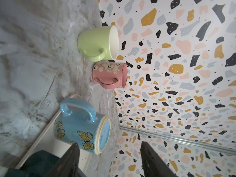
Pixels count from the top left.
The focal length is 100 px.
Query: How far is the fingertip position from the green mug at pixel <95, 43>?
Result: approximately 240 millimeters
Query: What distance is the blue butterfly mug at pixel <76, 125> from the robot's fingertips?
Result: approximately 149 millimeters
